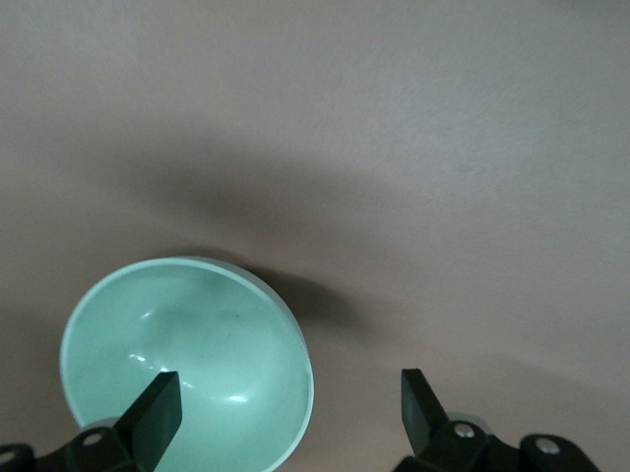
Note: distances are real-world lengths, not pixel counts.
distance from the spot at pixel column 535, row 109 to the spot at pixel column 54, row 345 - 333 millimetres
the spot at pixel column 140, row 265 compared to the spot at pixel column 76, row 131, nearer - The spot at pixel column 140, row 265
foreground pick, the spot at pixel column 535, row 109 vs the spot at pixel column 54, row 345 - The spot at pixel column 535, row 109
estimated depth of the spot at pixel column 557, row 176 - 212 millimetres
